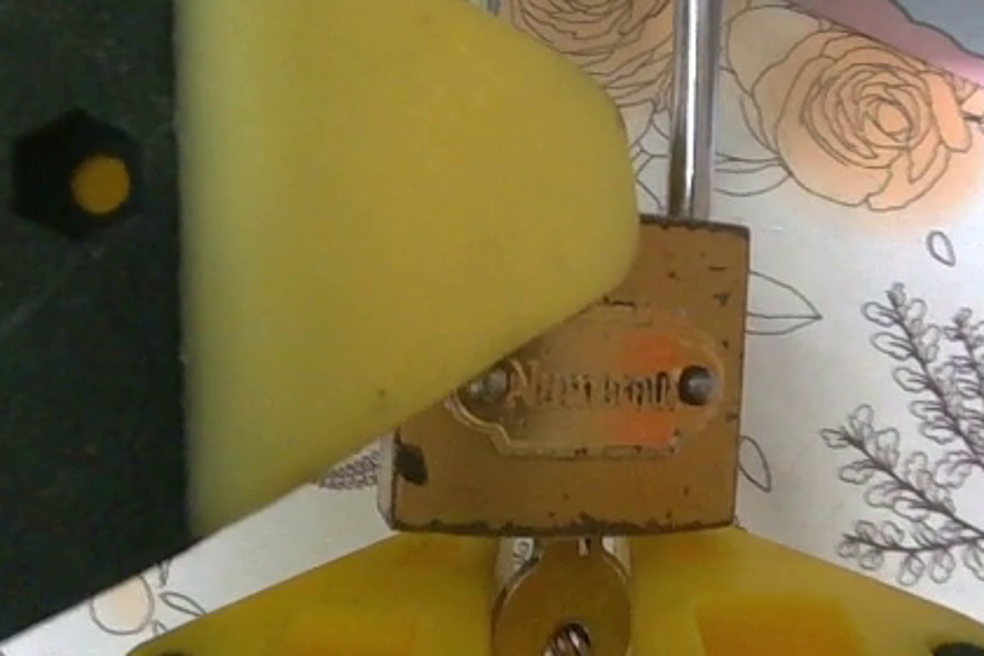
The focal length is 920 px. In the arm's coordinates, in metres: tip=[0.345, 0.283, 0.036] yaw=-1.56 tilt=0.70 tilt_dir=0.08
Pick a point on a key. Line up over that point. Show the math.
Key: at (558, 636)
Spot straight below the gripper: (559, 549)
Error right in the picture ≈ 0.001 m
Error up in the picture ≈ -0.005 m
Picture right, in the arm's axes = (cos(yaw), sin(yaw)) = (cos(-1.56), sin(-1.56)) = (0.011, -1.000)
Picture up, in the arm's axes = (-sin(yaw), cos(yaw)) = (1.000, 0.011)
Move = error right × picture right + error up × picture up = 0.001 × (0.011, -1.000) + (-0.005) × (1.000, 0.011) = (-0.005, -0.001) m
Goal = tip + move = (0.345, 0.283) + (-0.005, -0.001) = (0.340, 0.282) m
Distance to move = √((-0.005)² + (-0.001)²) = 0.005 m
Lined up before the move (within 0.02 m)? 0.005 < 0.02, so yes
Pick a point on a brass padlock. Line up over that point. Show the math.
Brass padlock: at (577, 390)
Spot straight below the gripper: (559, 549)
Error right in the picture ≈ 0.003 m
Error up in the picture ≈ 0.015 m
Picture right, in the arm's axes = (cos(yaw), sin(yaw)) = (cos(-1.56), sin(-1.56)) = (0.011, -1.000)
Picture up, in the arm's axes = (-sin(yaw), cos(yaw)) = (1.000, 0.011)
Move = error right × picture right + error up × picture up = 0.003 × (0.011, -1.000) + 0.015 × (1.000, 0.011) = (0.015, -0.003) m
Goal = tip + move = (0.345, 0.283) + (0.015, -0.003) = (0.360, 0.280) m
Distance to move = √(0.015² + (-0.003)²) = 0.015 m
Lined up before the move (within 0.02 m)? 0.015 < 0.02, so yes
